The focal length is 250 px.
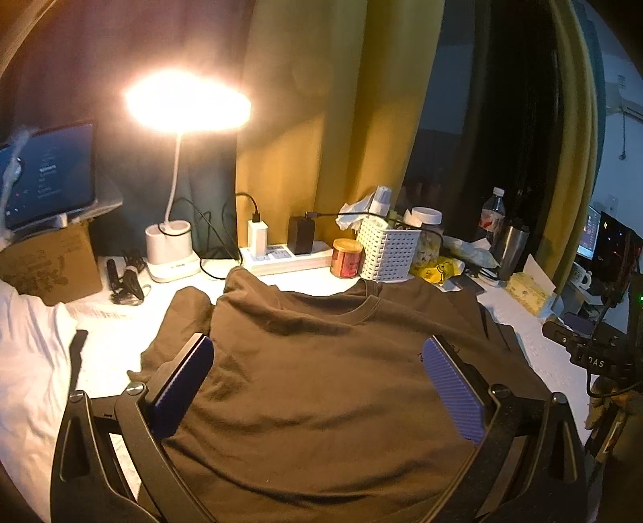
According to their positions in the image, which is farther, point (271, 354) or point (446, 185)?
point (446, 185)

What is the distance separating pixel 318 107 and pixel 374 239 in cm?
25.0

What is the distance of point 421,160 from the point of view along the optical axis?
0.778 meters

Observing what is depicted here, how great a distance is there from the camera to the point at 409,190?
2.695ft

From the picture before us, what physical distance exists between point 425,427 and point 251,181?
1.479 feet

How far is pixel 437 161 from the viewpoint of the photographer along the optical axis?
2.638 feet

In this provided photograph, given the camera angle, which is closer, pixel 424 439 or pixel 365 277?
pixel 424 439

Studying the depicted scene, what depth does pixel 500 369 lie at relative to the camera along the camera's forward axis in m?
0.279

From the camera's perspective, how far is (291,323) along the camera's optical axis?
0.313m

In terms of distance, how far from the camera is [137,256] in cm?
37.9

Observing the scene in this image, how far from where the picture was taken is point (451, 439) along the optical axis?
191 millimetres

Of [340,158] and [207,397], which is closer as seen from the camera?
[207,397]

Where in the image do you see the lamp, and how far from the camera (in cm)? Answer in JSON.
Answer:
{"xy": [172, 246], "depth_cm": 38.6}

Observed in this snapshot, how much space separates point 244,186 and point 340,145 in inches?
7.88

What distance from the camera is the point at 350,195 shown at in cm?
50.5

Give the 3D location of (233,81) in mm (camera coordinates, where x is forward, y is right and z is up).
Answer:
(297, -139, 292)

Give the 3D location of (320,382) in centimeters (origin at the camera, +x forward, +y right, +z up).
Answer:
(25.6, 0.1, -13.2)

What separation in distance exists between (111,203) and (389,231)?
0.448 meters
